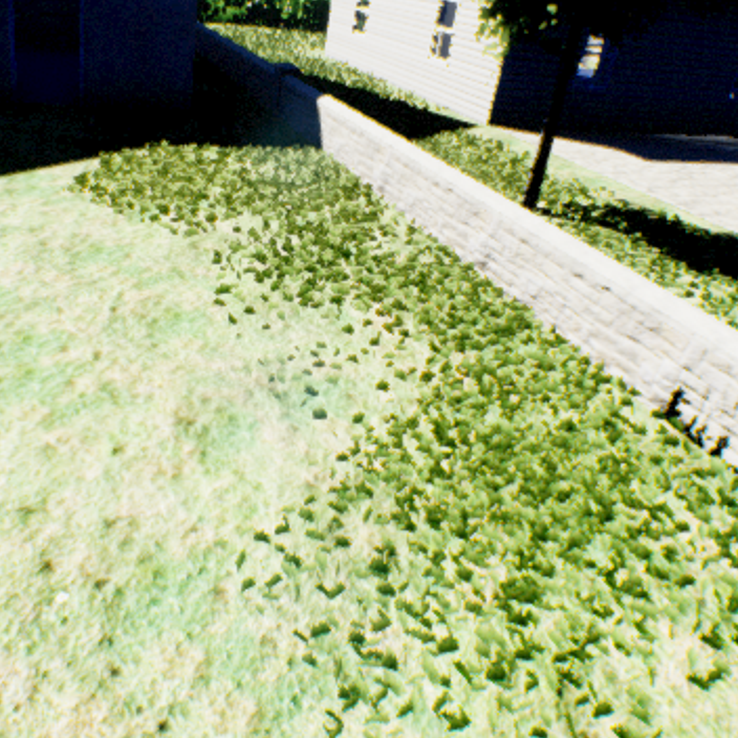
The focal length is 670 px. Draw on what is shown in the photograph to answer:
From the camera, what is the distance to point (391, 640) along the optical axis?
348 centimetres

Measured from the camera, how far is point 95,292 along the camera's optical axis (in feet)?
18.6

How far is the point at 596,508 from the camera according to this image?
176 inches

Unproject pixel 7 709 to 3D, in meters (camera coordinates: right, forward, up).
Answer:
(-1.47, 2.81, -1.34)

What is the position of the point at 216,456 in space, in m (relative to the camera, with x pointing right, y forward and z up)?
(-0.97, 4.27, -0.52)

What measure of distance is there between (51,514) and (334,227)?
511 cm

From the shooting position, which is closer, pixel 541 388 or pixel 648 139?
pixel 541 388

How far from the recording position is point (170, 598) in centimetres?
339

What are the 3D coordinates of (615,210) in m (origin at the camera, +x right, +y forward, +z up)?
(3.61, 10.22, 2.42)

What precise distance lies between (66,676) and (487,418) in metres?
3.22

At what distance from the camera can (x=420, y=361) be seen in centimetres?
569

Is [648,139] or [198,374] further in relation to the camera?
[648,139]

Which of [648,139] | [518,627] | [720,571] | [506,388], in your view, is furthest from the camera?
[648,139]

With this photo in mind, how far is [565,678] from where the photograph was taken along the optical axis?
11.5ft

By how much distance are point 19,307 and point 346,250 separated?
3399 millimetres

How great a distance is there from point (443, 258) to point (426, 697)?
17.0 feet

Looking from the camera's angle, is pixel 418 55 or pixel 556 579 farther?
pixel 418 55

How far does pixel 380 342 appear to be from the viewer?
19.1ft

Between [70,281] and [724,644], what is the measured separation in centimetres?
523

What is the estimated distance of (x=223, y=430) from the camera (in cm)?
448

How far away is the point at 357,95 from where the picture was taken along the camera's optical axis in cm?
1614

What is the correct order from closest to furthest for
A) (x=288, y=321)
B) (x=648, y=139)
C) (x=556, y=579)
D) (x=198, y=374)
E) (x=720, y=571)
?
(x=556, y=579)
(x=720, y=571)
(x=198, y=374)
(x=288, y=321)
(x=648, y=139)

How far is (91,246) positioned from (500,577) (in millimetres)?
4856
